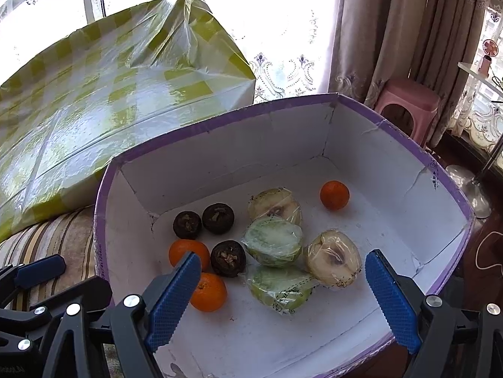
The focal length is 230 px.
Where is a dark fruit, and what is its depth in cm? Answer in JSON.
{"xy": [229, 259], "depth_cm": 22.9}
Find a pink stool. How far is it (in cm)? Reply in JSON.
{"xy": [407, 93], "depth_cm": 88.8}
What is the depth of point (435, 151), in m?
1.363
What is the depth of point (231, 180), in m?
0.313
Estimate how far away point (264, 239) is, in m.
0.218
